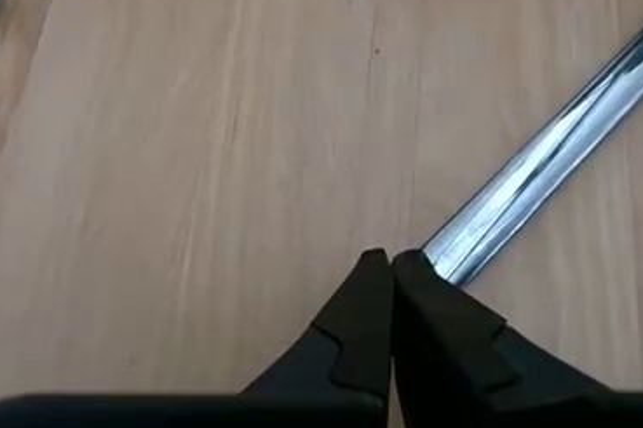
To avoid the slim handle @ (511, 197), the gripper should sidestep left.
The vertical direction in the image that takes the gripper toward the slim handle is up.
